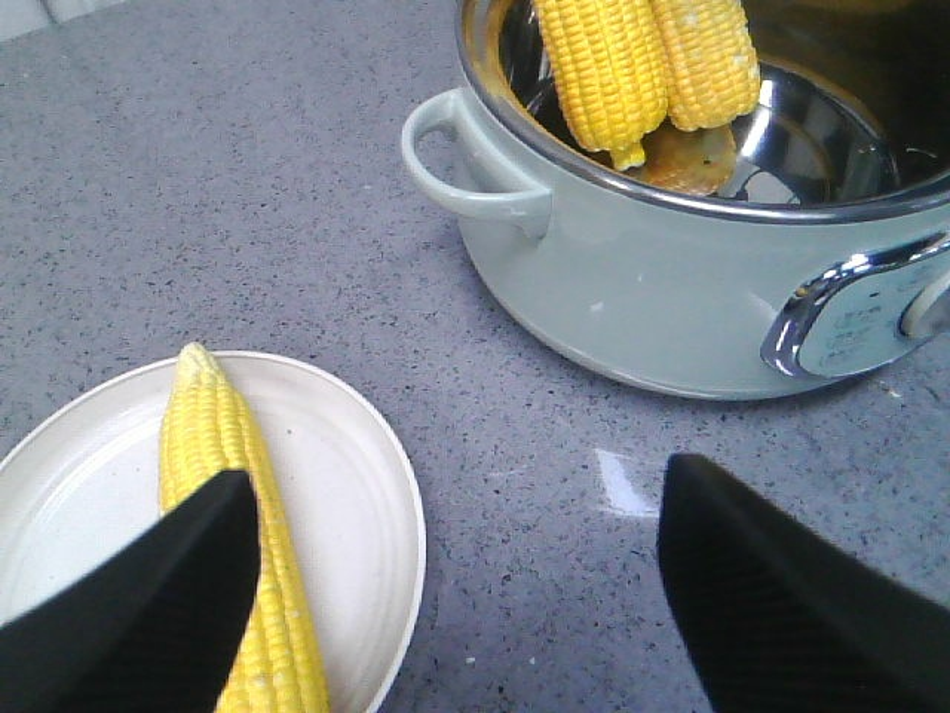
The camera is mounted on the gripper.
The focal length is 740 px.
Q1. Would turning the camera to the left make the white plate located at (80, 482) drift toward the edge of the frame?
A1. no

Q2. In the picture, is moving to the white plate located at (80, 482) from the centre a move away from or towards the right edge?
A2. away from

